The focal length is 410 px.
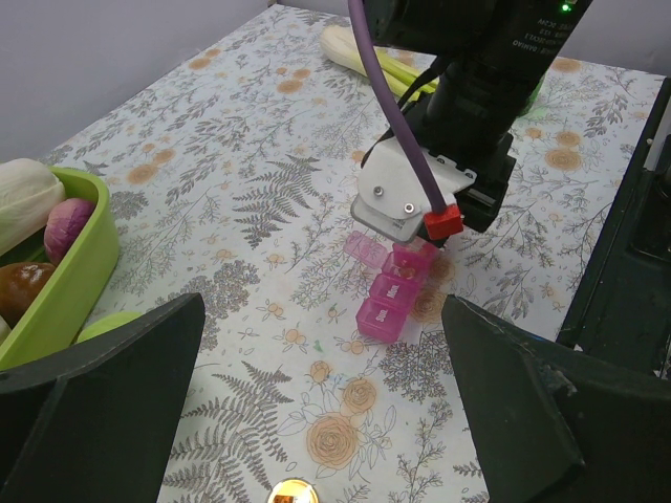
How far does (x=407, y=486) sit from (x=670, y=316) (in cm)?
26.8

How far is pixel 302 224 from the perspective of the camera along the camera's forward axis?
0.46 m

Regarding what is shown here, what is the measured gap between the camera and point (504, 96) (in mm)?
244

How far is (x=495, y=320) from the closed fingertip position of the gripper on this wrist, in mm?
60

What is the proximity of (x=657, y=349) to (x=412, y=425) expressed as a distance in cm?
21.3

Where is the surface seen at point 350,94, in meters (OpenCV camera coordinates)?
(0.035, -0.239, 0.609)

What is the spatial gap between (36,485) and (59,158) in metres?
0.65

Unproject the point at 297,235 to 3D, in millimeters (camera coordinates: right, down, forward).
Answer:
(-33, -22, 452)

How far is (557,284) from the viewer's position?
1.239 feet

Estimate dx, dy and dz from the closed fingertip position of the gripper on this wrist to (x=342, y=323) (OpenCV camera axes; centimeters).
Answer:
(1.5, 4.4, 22.9)

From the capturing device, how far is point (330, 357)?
1.179 feet

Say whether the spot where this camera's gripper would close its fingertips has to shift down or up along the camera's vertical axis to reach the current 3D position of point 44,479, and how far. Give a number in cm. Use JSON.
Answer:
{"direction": "down", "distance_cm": 2.0}

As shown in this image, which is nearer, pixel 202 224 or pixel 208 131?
pixel 202 224

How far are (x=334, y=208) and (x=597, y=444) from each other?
0.41 metres

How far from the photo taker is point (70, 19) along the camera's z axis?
0.59 m

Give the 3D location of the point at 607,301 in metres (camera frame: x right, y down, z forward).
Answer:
(0.251, 0.041, 0.364)

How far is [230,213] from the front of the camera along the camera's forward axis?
1.587 ft

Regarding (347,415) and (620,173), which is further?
(620,173)

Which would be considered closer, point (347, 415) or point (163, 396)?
point (163, 396)

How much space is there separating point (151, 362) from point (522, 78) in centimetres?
24.2

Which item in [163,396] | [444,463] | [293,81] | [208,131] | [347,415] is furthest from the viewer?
[293,81]

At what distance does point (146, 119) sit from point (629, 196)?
650 millimetres

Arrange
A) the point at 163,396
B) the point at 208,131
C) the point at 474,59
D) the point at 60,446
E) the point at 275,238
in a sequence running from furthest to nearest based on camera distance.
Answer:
the point at 208,131 > the point at 275,238 > the point at 474,59 > the point at 163,396 > the point at 60,446

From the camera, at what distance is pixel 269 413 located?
336 mm

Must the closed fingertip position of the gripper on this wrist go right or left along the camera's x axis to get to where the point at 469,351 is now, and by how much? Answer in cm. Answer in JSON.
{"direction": "right", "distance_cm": 4.4}

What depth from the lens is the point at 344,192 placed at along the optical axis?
19.04 inches

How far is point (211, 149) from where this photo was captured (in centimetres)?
56.5
